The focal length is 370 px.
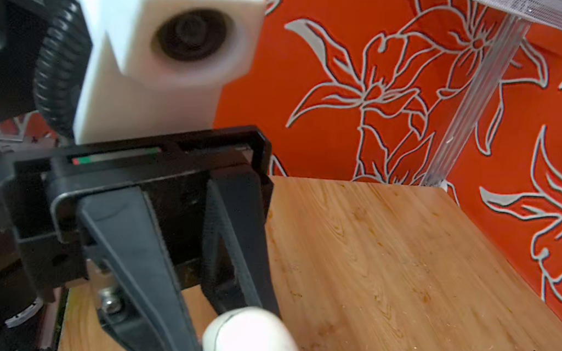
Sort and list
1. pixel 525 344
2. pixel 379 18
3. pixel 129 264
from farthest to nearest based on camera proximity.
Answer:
1. pixel 379 18
2. pixel 525 344
3. pixel 129 264

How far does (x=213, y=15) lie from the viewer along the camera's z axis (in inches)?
3.82

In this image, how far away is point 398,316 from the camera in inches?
18.98

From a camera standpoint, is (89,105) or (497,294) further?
(497,294)

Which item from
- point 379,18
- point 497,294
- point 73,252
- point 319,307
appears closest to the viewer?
point 73,252

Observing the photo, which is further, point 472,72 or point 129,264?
point 472,72

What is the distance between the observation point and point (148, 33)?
93 mm

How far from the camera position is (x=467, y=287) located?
1.873ft

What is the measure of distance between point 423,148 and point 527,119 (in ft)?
0.723

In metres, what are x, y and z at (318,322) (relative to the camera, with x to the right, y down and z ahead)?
(0.048, 0.174, 0.445)

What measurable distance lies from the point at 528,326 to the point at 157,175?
62.2cm

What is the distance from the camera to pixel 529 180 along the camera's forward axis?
671 millimetres

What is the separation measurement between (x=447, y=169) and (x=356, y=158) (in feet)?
0.795

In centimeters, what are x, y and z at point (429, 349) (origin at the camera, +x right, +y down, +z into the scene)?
(19.6, 21.4, 44.9)

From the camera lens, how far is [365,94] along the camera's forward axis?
735 millimetres

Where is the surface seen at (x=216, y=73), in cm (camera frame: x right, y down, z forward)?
(-1.8, -2.7, 11.2)

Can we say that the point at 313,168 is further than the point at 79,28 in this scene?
Yes

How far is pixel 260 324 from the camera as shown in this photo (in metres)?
0.101

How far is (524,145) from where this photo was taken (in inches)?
27.17

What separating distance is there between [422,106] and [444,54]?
10.3cm

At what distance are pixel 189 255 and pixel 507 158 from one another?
2.467 ft

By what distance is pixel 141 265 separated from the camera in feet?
0.391

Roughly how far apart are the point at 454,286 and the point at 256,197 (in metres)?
0.532
